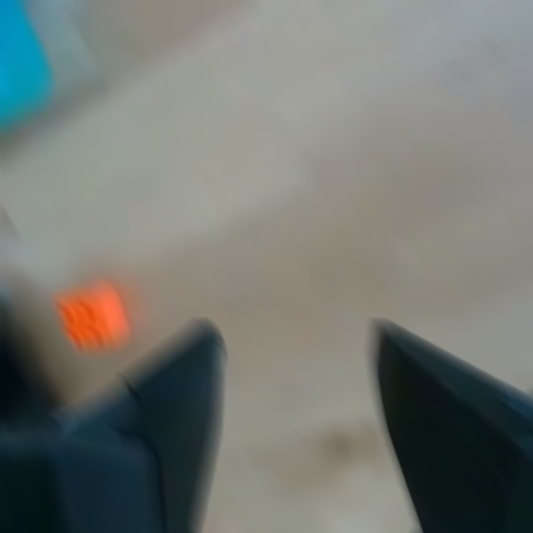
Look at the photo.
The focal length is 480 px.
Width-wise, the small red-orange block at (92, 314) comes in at 3.4 cm.
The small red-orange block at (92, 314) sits 30.6 cm from the camera.
